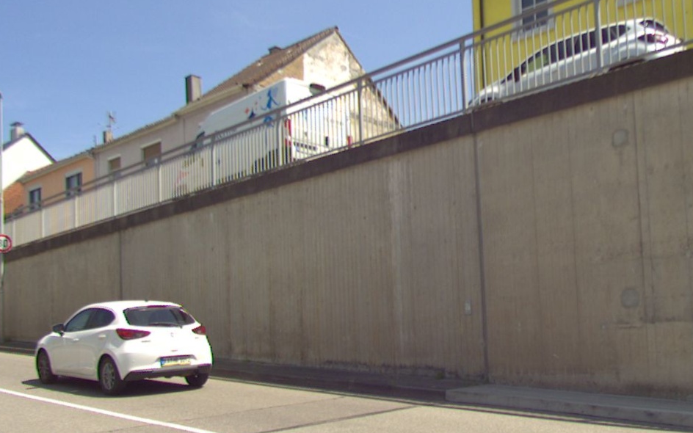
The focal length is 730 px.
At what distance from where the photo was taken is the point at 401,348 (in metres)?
12.4

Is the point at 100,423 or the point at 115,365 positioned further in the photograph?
the point at 115,365

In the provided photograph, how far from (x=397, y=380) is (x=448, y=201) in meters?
3.10

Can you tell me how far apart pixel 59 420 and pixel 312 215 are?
596 cm

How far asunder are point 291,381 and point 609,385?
6.15 meters

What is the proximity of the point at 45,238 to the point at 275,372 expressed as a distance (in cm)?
1243

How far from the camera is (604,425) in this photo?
8387 millimetres

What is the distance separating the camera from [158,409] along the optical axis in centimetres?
1110

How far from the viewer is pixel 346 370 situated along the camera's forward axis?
13.3 metres

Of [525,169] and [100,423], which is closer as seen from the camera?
[100,423]

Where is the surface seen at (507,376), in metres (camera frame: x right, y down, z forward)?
(2.44, 2.34, 10.74)

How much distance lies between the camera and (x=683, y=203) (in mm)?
9114

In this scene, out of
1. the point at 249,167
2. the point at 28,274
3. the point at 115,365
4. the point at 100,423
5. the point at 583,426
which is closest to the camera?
the point at 583,426

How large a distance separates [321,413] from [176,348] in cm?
248

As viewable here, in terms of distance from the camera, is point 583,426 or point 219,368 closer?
point 583,426

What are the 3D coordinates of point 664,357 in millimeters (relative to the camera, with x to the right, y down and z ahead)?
(4119, 1756, 9017)

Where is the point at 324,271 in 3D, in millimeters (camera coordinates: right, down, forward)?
(-395, 1031, 14047)

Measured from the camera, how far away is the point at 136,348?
11195 millimetres

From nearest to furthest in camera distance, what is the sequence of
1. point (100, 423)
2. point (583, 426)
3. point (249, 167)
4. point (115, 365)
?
1. point (583, 426)
2. point (100, 423)
3. point (115, 365)
4. point (249, 167)

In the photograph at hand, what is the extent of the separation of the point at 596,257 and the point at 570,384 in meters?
1.77

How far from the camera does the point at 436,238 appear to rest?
1203cm

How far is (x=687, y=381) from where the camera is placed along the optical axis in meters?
8.76

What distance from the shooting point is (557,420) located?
889 centimetres
